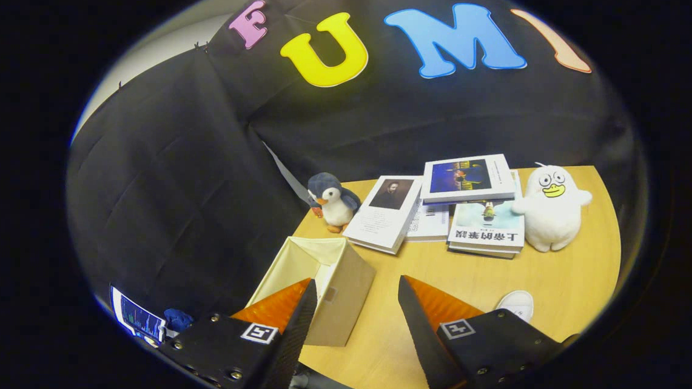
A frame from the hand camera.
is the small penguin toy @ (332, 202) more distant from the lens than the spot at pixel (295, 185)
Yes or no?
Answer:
no
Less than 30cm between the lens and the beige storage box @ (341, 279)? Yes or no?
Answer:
no
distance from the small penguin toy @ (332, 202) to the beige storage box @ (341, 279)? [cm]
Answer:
29.9cm
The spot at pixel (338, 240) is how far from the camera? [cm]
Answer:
40.8cm
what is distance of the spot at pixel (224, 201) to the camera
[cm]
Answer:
97.2cm
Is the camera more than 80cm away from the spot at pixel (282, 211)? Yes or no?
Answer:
yes
